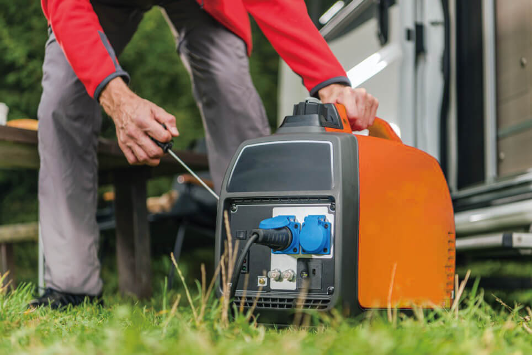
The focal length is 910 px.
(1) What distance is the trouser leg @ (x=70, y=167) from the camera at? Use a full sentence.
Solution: The trouser leg @ (x=70, y=167) appears at a camera distance of 272 centimetres.
